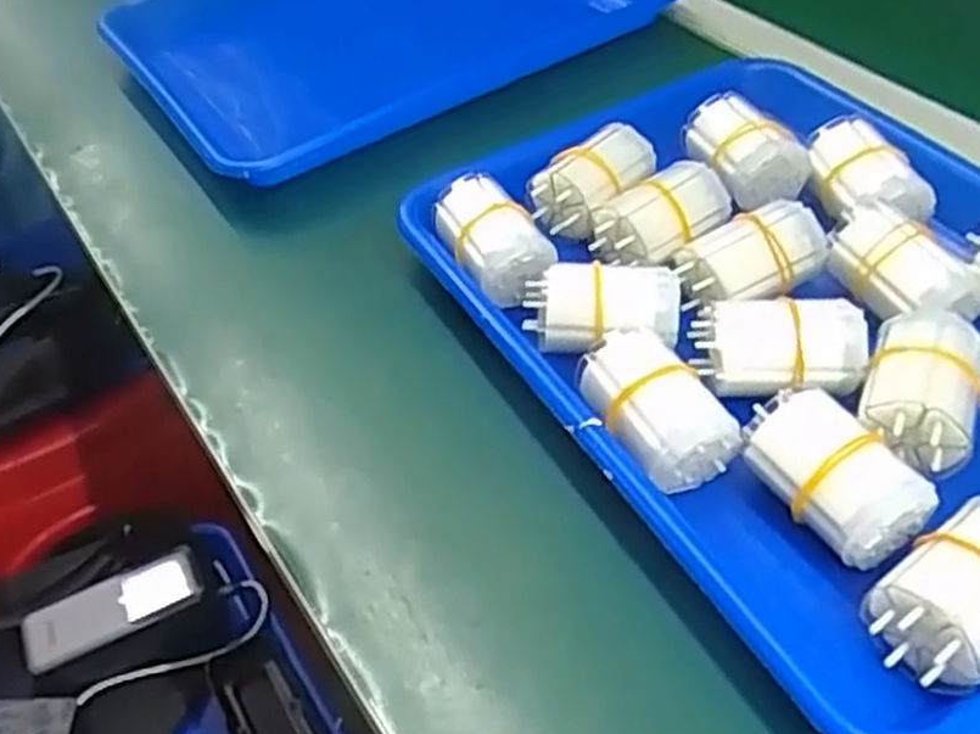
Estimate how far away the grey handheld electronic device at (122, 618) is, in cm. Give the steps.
Endpoints: (24, 650), (196, 573)
True span ≈ 13.3 cm
Span in the image = √((196 - 24)² + (650 - 573)²) = 188 px
Focal length ≈ 970 px
Distance from the camera = focal length · true span / span in the image = 970 · 13.3 / 188 = 68.6 cm
